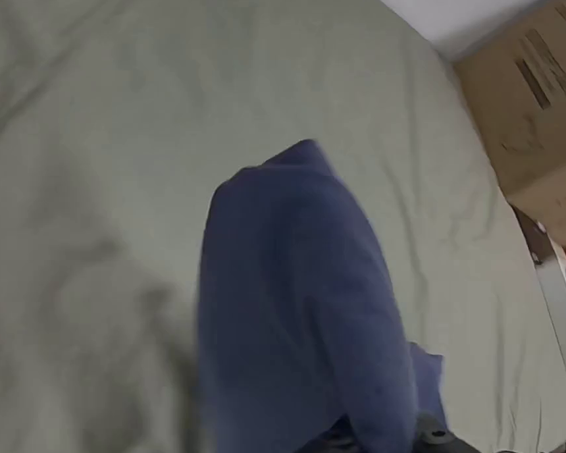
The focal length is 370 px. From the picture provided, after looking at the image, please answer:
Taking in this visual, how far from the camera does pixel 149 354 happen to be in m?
0.258

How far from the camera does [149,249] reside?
0.976 ft

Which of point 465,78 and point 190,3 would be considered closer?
point 190,3

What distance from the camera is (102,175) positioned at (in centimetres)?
30.1

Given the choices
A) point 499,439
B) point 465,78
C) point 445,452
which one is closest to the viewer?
point 445,452

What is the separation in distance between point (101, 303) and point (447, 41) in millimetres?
1240

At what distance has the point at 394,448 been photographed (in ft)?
0.261

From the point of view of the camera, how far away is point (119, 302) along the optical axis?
10.42 inches

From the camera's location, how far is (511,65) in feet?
3.007

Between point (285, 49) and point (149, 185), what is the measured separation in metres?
0.342

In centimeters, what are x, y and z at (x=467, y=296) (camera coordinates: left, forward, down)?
(-28.6, 52.8, 10.9)

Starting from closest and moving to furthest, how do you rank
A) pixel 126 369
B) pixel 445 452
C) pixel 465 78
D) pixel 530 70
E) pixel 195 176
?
pixel 445 452, pixel 126 369, pixel 195 176, pixel 530 70, pixel 465 78

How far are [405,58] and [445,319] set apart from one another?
0.699 m

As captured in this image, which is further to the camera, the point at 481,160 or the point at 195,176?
the point at 481,160

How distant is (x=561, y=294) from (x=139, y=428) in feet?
2.866

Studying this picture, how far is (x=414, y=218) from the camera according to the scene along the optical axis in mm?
537

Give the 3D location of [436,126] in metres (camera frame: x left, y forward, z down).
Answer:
(-0.326, 0.761, -0.228)

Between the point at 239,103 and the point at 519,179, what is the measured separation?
73.9cm

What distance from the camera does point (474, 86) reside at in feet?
3.350

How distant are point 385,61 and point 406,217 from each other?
0.436 metres

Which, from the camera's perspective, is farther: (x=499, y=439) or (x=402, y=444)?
(x=499, y=439)

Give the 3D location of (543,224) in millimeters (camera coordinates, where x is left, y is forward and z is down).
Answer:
(-762, 920, -21)

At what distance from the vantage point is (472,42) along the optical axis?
105.9 centimetres
